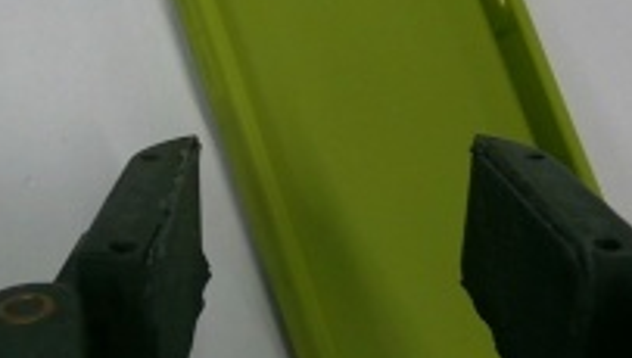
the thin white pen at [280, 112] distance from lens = Not in frame.
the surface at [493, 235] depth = 9.4 cm.
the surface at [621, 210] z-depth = 16.9 cm.
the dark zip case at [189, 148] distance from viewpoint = No dark zip case in view.
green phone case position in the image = [353, 73]
